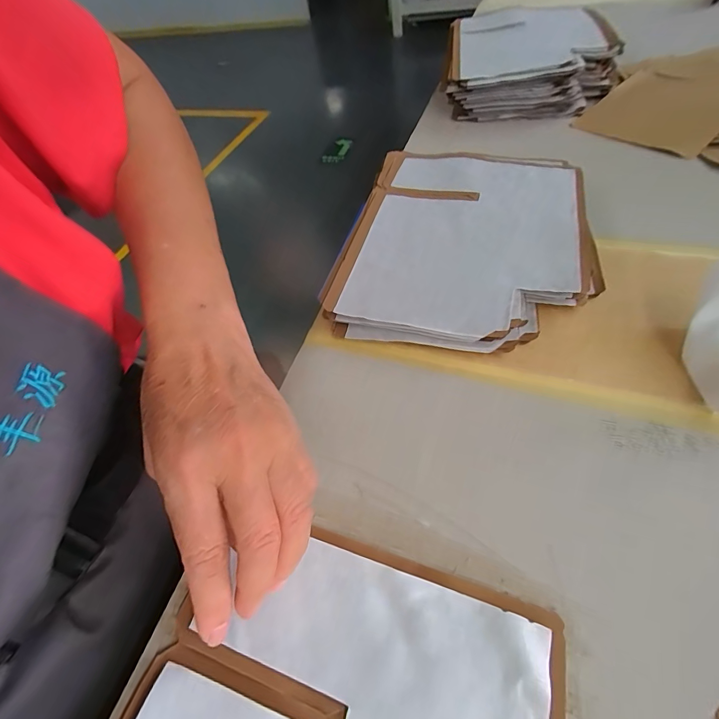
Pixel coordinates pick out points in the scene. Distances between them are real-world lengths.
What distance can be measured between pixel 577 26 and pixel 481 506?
0.63 meters

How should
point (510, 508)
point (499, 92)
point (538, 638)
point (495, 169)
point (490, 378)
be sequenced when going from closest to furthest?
point (538, 638) → point (510, 508) → point (490, 378) → point (495, 169) → point (499, 92)

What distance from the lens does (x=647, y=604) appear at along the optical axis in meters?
0.19

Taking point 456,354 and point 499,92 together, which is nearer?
point 456,354

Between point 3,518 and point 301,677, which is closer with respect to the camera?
point 3,518

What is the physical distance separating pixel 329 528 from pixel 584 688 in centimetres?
14.2

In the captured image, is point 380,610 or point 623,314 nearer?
point 380,610

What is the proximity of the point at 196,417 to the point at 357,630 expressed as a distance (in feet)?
0.45

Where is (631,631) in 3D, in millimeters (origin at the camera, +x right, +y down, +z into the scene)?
(134, 134, 186)

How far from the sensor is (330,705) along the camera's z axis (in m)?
0.18

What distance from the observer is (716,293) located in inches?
10.15

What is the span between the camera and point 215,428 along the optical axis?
17.5cm

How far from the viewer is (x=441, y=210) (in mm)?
365

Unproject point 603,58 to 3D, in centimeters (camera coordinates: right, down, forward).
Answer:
(29.7, -36.7, 46.2)

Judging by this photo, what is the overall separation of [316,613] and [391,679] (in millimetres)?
47

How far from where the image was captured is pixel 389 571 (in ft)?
0.68

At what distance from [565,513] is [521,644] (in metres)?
0.07

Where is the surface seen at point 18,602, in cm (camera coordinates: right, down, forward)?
(-13.8, 9.8, 15.3)

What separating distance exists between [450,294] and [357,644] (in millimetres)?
232

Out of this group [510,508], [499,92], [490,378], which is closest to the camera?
[510,508]

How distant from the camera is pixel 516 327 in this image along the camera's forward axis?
0.28 metres

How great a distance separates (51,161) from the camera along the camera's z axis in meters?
0.20

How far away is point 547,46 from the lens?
53.0 cm
